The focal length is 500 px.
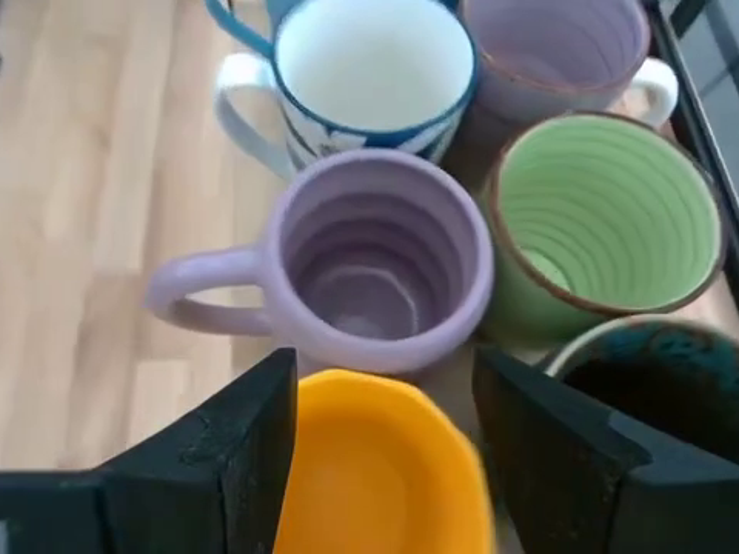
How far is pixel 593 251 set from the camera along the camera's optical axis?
253 millimetres

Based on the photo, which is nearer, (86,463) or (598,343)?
(598,343)

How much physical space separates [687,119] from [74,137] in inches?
24.11

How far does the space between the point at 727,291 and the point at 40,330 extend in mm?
599

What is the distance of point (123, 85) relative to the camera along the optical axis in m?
0.506

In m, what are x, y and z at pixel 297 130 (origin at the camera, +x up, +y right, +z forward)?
(0.061, -0.030, 0.209)

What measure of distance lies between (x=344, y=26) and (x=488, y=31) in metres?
0.096

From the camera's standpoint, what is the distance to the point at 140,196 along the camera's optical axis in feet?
1.503

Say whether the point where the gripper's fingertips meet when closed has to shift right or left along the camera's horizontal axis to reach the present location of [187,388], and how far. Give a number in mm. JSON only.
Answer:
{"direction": "left", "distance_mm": 152}

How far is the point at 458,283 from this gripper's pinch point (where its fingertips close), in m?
0.098

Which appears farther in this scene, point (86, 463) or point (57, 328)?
point (57, 328)

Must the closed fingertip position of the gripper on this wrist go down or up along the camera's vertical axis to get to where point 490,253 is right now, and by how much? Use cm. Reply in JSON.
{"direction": "up", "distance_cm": 2.8}

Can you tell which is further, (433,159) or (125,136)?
(125,136)

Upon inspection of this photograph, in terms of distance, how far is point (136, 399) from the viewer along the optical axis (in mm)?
390

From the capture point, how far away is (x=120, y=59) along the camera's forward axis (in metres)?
0.518

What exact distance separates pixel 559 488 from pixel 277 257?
4.80 inches

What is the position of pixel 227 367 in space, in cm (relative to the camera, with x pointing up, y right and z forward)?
(-7.4, -11.7, 40.6)

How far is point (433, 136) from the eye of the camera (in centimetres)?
20.4

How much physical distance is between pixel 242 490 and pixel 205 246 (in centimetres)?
40.3

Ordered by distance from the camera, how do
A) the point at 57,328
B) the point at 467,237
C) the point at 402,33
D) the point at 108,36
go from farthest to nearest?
the point at 108,36, the point at 57,328, the point at 402,33, the point at 467,237

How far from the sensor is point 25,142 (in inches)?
18.53

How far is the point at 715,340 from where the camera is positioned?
0.557ft

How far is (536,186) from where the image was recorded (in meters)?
0.241

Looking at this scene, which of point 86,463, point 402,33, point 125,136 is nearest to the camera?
point 402,33

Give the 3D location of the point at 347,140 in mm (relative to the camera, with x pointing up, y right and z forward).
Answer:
(53, -9, 196)

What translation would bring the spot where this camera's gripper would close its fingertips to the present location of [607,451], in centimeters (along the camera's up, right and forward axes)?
(-0.3, 2.5, -4.4)

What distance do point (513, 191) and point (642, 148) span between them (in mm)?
53
